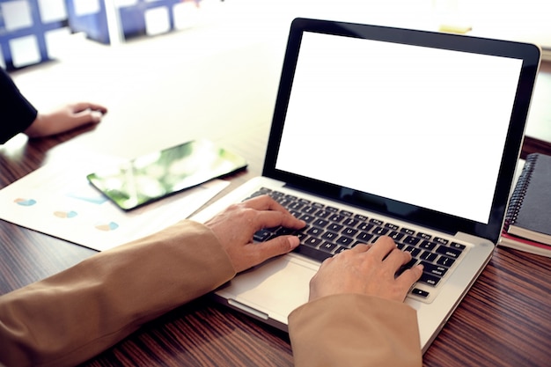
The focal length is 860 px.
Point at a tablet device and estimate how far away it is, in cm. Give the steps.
Location: (165, 173)
Endpoints: (96, 187), (242, 157)
Size in the image = √((242 − 96)² + (187 − 157)²) = 149 px
Actual size ≈ 20.3 cm
Distance from the camera = focal length × actual size ÷ size in the image = 860 × 20.3 ÷ 149 = 117.2 cm
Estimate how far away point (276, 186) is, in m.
1.11
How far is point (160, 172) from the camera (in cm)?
117.8
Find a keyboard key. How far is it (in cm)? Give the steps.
Location: (312, 253)
Endpoints: (294, 249), (332, 255)
Size in the image = √((332 − 294)² + (255 − 249)²) = 38 px
Actual size ≈ 4.3 cm
Distance from the camera = focal length × actual size ÷ size in the image = 860 × 4.3 ÷ 38 = 97.3 cm
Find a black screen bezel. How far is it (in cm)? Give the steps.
Location: (411, 40)
Endpoints: (276, 100), (522, 140)
Size in the image = √((522 − 276)² + (140 − 100)²) = 249 px
Actual size ≈ 28.6 cm
Distance from the camera = focal length × actual size ÷ size in the image = 860 × 28.6 ÷ 249 = 98.8 cm
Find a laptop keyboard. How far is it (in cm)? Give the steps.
Location: (356, 231)
Endpoints: (251, 196), (455, 261)
Size in the image = √((455 − 251)² + (261 − 196)²) = 214 px
Actual size ≈ 24.5 cm
Distance from the camera = focal length × actual size ÷ size in the image = 860 × 24.5 ÷ 214 = 98.5 cm
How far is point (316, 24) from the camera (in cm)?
107.0
